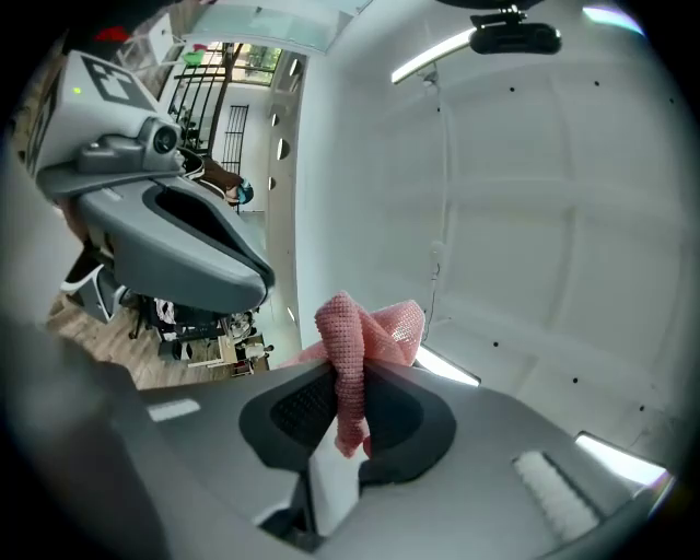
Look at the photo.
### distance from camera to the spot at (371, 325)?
The spot at (371, 325) is at a depth of 0.10 metres.

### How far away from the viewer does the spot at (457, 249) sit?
The camera is separated from the spot at (457, 249) by 1.97 metres.

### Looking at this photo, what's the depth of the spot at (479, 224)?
The estimated depth of the spot at (479, 224) from the camera is 1.68 metres.

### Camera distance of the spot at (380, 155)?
The camera depth at the spot at (380, 155) is 2.34 metres.

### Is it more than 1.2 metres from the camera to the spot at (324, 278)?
yes

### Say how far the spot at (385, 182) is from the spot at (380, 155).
Straight-line distance, the spot at (385, 182) to the spot at (380, 155): 0.45 metres.

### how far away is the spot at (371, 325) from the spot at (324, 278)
The spot at (324, 278) and the spot at (371, 325) sit about 2.61 metres from each other.

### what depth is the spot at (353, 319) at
The camera is separated from the spot at (353, 319) by 0.10 metres.

